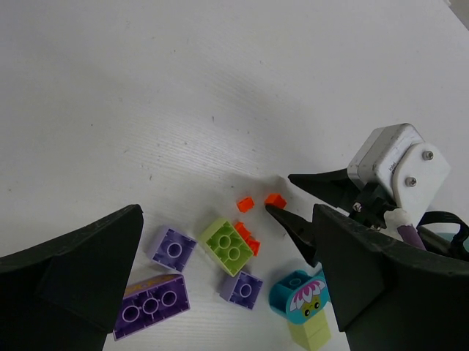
Where in 3D space is the orange stud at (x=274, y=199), relative to the camera? Use the camera axes x right, y down, z forward and give the answer in millimeters.
Answer:
(41, 22, 315)
